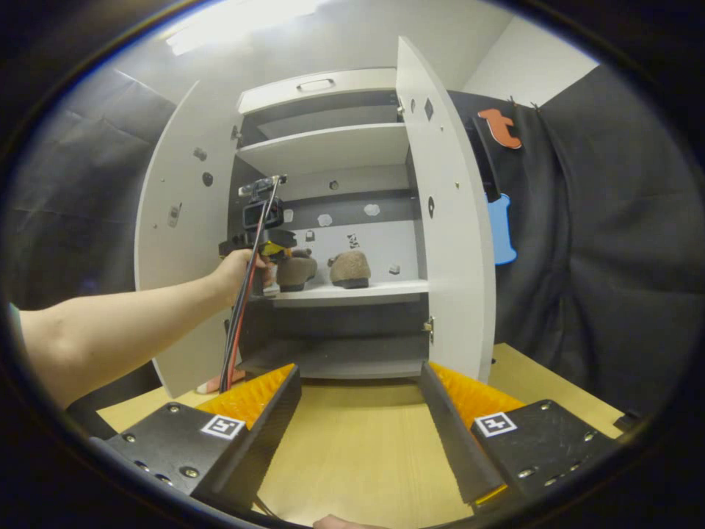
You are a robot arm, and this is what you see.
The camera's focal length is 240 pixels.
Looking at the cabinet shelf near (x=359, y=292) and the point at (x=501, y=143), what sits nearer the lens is the cabinet shelf near (x=359, y=292).
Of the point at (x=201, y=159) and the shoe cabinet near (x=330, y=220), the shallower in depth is the point at (x=201, y=159).
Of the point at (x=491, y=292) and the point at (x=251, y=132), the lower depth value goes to the point at (x=491, y=292).
